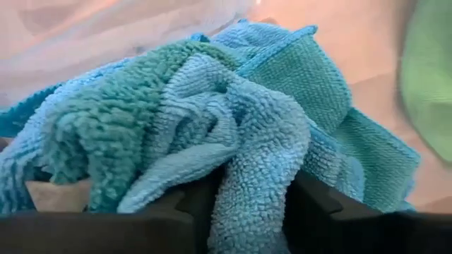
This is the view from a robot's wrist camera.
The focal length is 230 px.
How far must the arm move sideways so the gripper is aligned with the green cloth at (426, 77)?
Answer: 5.8 inches right.
The gripper should point straight at the towel at (233, 99). How far must it move in each in-plane direction?
Answer: 0.3 inches left, 1.5 inches up.
how far forward must the claw go to be level with the green cloth at (426, 77)
Answer: Approximately 3.5 inches.
In the robot's wrist image, does the tool tip move up or down to aim at the green cloth at (426, 77)?
Answer: Up.
